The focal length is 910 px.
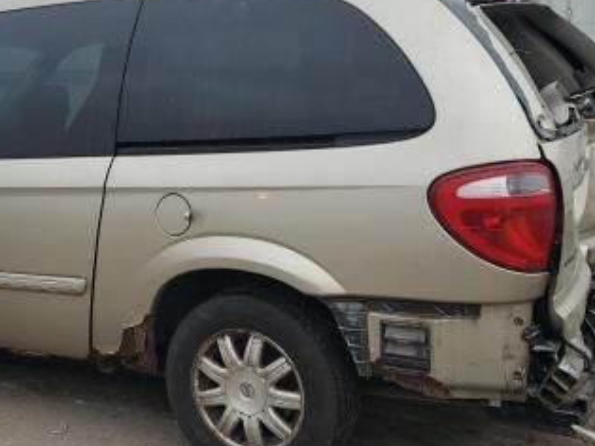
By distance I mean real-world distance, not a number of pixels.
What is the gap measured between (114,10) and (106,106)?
1.38 feet

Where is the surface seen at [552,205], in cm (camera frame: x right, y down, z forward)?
(80, -5, 300)

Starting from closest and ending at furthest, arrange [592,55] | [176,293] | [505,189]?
[505,189] → [176,293] → [592,55]

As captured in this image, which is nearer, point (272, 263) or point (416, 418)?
point (272, 263)

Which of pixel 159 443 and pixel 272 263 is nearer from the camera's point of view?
pixel 272 263

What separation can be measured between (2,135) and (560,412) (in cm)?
248

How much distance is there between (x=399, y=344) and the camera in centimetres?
317

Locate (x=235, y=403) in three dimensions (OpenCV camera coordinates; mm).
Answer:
(-238, 690, 3453)

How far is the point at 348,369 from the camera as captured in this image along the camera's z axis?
3.32 metres

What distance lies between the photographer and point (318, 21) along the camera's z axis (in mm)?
3313

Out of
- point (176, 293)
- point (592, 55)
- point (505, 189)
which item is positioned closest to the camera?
point (505, 189)

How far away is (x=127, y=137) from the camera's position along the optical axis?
3573 mm

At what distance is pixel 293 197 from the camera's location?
3213 mm

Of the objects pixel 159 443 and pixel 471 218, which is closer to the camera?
pixel 471 218

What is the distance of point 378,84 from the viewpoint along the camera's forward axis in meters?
3.18

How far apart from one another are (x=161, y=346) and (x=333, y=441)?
2.80 feet

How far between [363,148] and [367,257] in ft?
1.22

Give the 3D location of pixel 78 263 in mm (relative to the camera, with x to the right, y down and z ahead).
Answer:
(-896, 165, 3658)

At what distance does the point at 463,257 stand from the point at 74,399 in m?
2.24

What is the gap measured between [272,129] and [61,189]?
3.13ft

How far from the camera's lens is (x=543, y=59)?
3744mm

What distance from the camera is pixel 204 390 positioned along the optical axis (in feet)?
11.6

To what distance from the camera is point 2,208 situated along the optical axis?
3.78 m
